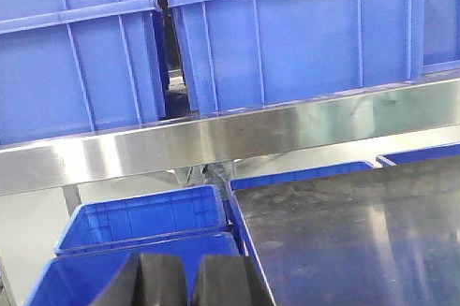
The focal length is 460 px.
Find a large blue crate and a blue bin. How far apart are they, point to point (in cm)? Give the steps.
Large blue crate: at (67, 72), depth ≈ 60.7 cm
Blue bin: at (272, 40), depth ≈ 61.8 cm
Offset across the image ≈ 27.3 cm
Depth offset = 61.8 − 60.7 = 1.1 cm
Straight-line distance = √(offset across the image² + depth offset²) = √(27.3² + 1.1²) = 27.3 cm
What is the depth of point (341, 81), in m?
0.637
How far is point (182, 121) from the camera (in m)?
0.610
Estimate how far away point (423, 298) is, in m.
0.354
